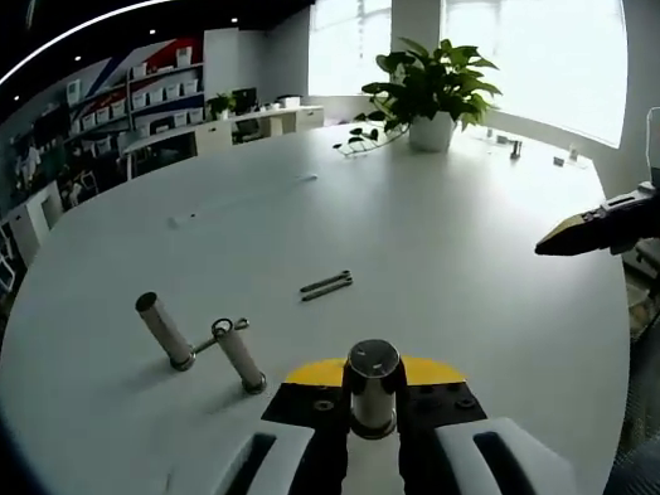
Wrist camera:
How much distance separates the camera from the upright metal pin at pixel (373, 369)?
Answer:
9.5 centimetres.
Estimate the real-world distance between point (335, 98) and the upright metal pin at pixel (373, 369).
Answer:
398.8 centimetres.
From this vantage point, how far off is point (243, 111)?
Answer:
319.7 centimetres.
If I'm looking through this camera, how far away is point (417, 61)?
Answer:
61.0 centimetres.
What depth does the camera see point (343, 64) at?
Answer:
308.1 centimetres.
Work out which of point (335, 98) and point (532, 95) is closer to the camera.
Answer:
Point (532, 95).
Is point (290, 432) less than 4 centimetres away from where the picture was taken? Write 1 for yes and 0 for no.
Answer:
0
